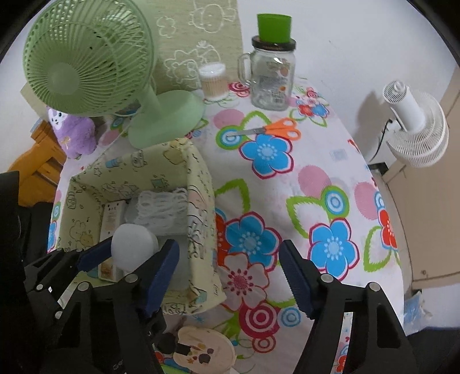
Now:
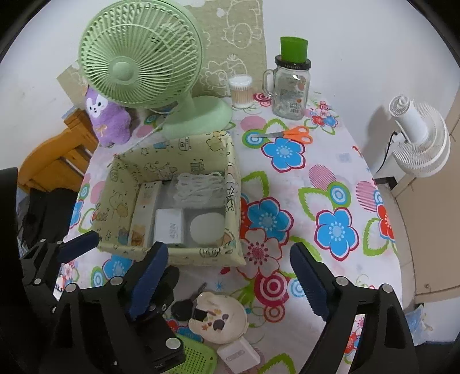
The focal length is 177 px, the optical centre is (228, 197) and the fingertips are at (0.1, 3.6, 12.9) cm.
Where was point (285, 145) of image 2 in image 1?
[268, 143]
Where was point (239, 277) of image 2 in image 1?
[220, 310]
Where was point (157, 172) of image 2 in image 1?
[117, 192]
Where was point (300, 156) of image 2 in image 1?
[287, 156]
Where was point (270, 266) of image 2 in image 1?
[255, 296]
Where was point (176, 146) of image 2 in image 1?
[130, 163]
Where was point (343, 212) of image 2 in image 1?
[340, 223]
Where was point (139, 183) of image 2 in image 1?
[102, 204]
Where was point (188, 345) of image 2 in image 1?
out of view
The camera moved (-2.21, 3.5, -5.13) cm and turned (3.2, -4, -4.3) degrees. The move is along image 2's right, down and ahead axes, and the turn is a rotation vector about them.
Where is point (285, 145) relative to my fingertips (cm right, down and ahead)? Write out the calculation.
In image 1: (268, 143)
Lens distortion: too large to triangulate
Estimated depth ≈ 32.3 cm
Right of the camera ≈ 11.2 cm
Down from the camera ≈ -10.1 cm
Offset = (right, down, depth) − fingertips = (11.2, -10.1, 32.3) − (0.1, 3.6, 12.9) = (11.1, -13.7, 19.4) cm
Would the fingertips close on that exact spot? no
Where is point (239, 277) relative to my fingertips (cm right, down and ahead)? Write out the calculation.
In image 1: (220, 310)
Lens distortion: too large to triangulate
Estimated depth ≈ 22.8 cm
Right of the camera ≈ 1.5 cm
Down from the camera ≈ 11.2 cm
Offset = (right, down, depth) − fingertips = (1.5, 11.2, 22.8) − (0.1, 3.6, 12.9) = (1.4, 7.6, 9.9) cm
Would the fingertips close on that exact spot? no
